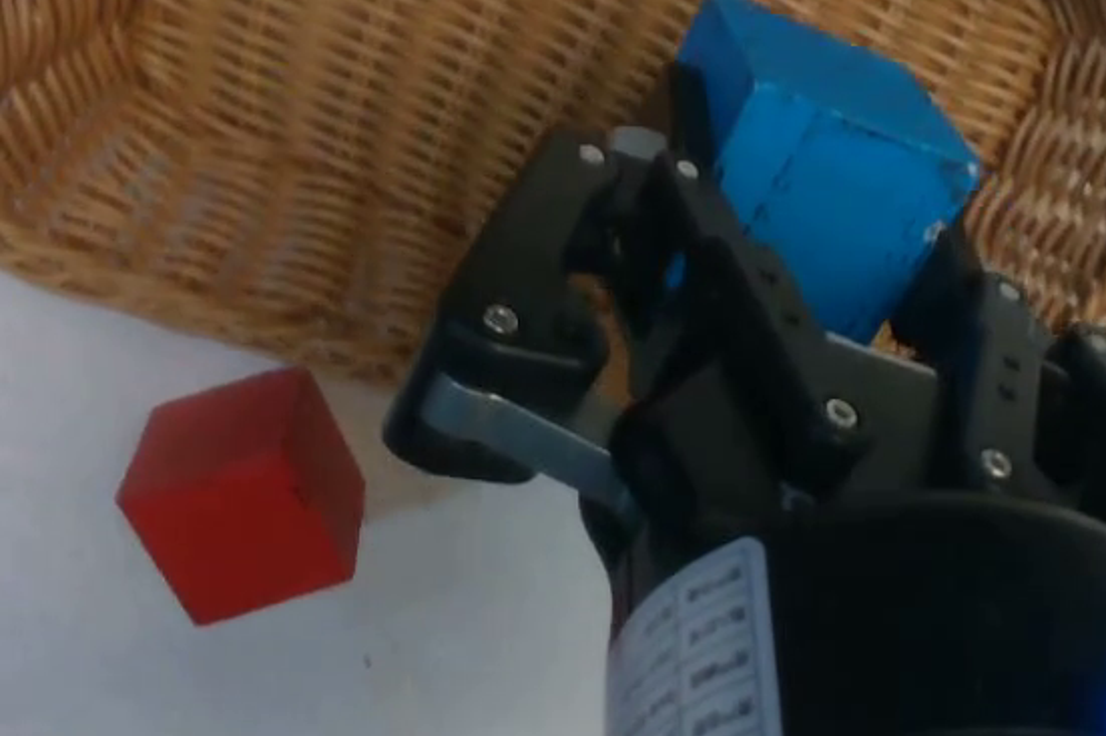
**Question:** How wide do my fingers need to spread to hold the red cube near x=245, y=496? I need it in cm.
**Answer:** 6.9 centimeters

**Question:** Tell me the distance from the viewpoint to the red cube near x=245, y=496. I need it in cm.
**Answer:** 34.3 centimeters

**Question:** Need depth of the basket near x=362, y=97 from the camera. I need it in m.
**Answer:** 0.329 meters

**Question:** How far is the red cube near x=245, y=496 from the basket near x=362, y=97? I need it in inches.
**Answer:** 4.5 inches

